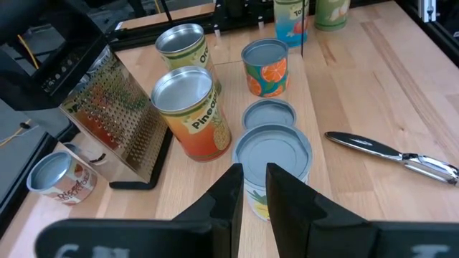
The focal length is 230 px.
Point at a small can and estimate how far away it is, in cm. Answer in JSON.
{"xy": [61, 175], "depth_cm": 31.6}
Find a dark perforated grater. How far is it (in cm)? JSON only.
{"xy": [115, 107], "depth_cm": 28.7}
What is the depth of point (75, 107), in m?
0.23
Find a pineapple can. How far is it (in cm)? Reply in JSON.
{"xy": [190, 107], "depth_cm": 22.3}
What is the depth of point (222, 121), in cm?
27.0
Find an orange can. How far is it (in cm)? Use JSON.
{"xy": [265, 66], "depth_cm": 30.2}
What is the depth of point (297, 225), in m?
0.07
